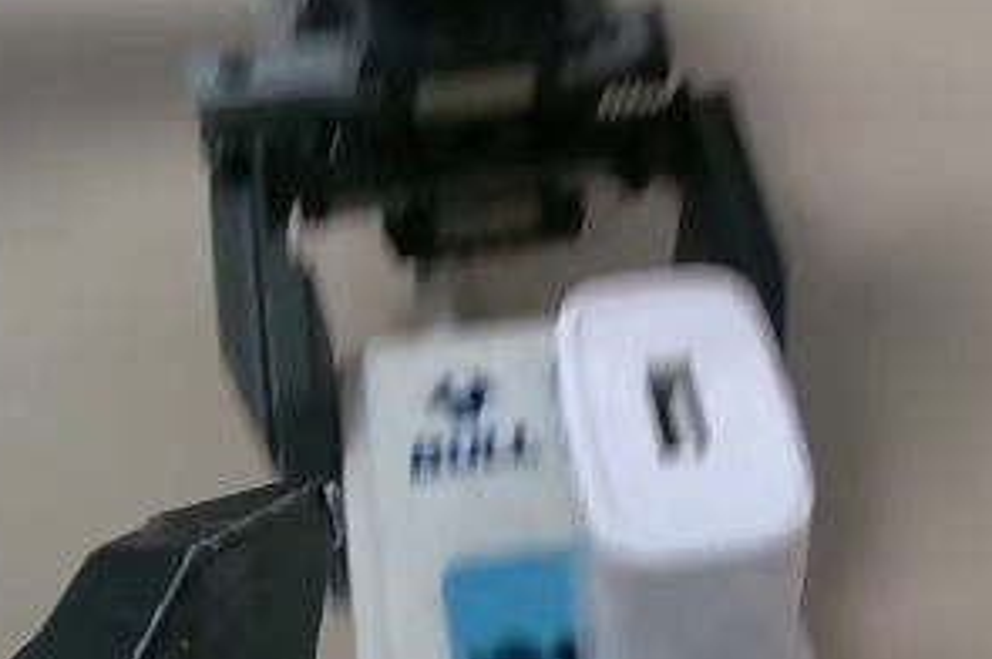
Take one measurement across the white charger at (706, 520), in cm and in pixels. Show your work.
Actual size ~ 2.4 cm
Edges: (586, 533), (810, 510)
Apparent size = sqrt((810 - 586)**2 + (533 - 510)**2) = 225 px
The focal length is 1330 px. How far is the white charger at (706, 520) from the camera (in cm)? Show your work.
Depth = focal length * actual size / apparent size = 1330 * 2.4 / 225 = 14.2 cm
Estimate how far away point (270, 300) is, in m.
0.20
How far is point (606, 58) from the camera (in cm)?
21.7
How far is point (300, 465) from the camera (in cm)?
18.8
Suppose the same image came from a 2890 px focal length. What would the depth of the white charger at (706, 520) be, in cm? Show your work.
Depth = focal length * actual size / apparent size = 2890 * 2.4 / 225 = 30.8 cm
